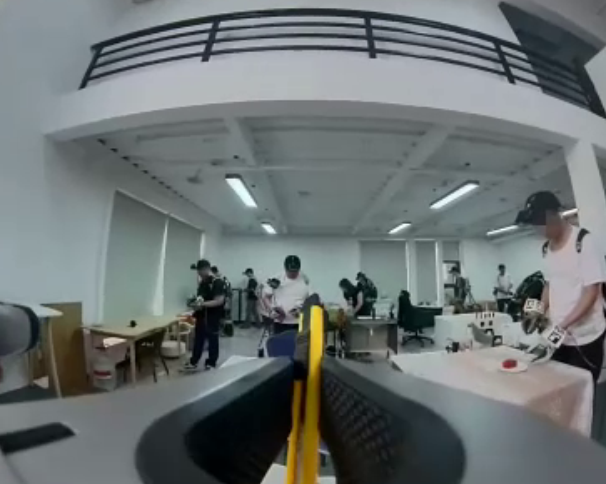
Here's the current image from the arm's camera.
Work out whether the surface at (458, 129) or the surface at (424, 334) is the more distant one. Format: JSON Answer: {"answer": "surface at (424, 334)"}
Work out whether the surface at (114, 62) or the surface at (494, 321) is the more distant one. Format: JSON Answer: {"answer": "surface at (494, 321)"}
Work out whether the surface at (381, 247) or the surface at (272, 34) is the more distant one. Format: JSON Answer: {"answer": "surface at (381, 247)"}
